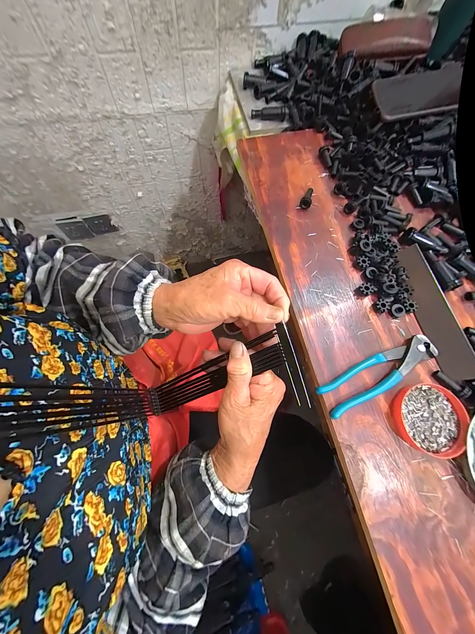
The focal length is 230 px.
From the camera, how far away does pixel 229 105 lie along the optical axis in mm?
491

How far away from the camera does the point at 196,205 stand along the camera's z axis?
86.2 centimetres

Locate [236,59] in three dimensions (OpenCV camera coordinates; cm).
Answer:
(-0.1, -55.6, 49.2)

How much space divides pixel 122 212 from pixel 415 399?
37.32 inches

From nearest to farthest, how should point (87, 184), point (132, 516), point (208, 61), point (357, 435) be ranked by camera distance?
point (132, 516)
point (357, 435)
point (208, 61)
point (87, 184)

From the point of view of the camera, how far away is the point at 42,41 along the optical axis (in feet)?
1.35

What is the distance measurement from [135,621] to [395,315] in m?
0.42

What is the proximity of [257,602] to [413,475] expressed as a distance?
1002mm

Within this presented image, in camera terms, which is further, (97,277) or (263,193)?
(263,193)

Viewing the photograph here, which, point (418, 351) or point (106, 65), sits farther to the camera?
point (106, 65)

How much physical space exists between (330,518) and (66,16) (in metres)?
1.49

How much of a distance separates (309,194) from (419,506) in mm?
440

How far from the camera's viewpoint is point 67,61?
445 millimetres

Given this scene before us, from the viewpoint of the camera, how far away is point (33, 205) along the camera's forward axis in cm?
70.2

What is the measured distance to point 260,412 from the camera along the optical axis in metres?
0.22

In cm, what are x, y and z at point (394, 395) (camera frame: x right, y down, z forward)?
(20.0, 9.9, 28.9)

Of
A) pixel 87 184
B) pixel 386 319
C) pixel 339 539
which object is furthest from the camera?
pixel 339 539

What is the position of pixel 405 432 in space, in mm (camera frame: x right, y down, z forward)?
(202, 138, 274)

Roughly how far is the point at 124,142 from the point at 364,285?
69.0cm

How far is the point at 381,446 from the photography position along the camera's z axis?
0.891ft

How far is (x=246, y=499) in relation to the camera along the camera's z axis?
0.777 feet

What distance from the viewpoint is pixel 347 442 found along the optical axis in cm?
27.2

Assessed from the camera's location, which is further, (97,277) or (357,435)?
(357,435)
